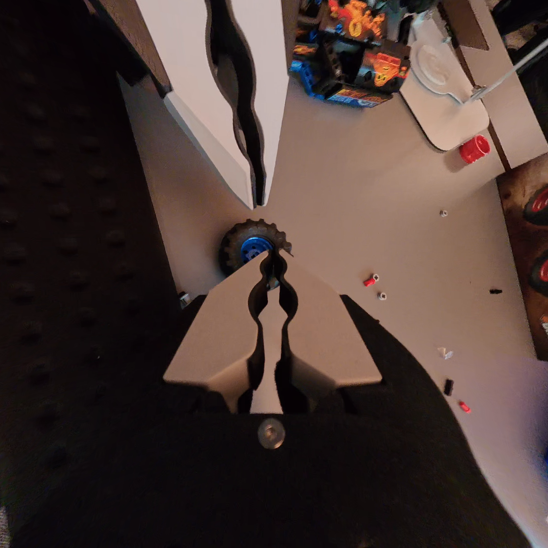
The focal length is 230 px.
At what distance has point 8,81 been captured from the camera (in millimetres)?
140

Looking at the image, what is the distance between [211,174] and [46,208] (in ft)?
0.364

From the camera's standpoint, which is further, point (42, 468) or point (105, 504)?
point (42, 468)

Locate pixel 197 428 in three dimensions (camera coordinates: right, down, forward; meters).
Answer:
(-0.017, 0.034, 0.050)

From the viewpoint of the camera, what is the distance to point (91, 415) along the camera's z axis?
124mm

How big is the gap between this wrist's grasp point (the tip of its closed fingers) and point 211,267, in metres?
0.058

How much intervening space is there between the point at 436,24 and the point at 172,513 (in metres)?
0.613

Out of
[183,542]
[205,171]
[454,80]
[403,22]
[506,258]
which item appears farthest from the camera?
[454,80]

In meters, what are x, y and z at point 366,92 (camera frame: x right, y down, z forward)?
(0.093, -0.182, 0.230)

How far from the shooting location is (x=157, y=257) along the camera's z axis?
0.156 meters

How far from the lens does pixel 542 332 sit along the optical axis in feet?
0.947

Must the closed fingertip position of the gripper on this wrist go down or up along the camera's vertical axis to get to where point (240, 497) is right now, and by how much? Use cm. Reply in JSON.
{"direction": "down", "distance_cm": 5.5}

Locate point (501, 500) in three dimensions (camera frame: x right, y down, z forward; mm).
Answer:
(227, 226, 230)

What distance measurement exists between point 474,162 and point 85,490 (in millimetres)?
480

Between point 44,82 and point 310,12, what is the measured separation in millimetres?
206

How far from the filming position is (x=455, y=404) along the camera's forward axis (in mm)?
235

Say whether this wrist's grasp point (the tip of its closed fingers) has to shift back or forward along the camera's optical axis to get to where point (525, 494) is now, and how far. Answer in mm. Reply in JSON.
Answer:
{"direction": "forward", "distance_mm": 89}

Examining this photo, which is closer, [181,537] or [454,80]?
[181,537]

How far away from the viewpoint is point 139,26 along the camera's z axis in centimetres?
8.0

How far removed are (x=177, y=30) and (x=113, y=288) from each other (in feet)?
0.421

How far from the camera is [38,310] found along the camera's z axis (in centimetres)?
12.5

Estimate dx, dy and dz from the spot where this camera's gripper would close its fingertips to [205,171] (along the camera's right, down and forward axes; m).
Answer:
(-0.058, -0.071, 0.041)

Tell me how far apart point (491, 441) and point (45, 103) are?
47.5 centimetres

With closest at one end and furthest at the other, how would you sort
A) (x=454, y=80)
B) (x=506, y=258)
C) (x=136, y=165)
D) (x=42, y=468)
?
(x=42, y=468), (x=136, y=165), (x=506, y=258), (x=454, y=80)

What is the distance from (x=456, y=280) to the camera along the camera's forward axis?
27.2 centimetres

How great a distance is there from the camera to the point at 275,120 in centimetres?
11.8

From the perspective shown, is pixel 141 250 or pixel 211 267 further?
pixel 211 267
